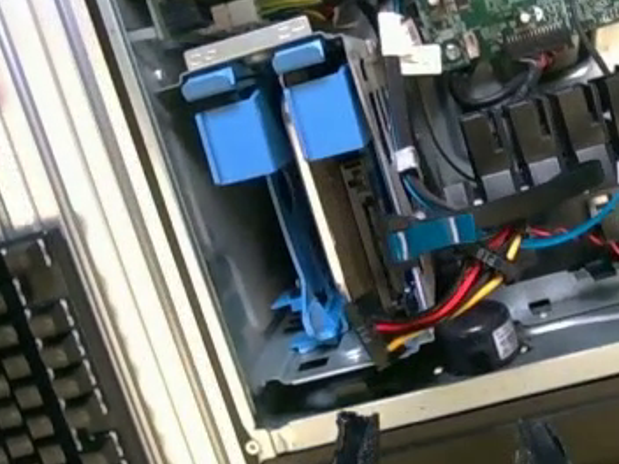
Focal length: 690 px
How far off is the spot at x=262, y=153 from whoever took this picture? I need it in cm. 24.1
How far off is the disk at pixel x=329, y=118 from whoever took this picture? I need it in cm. 23.4
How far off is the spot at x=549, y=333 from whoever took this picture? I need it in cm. 27.3
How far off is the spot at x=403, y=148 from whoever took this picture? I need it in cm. 29.1
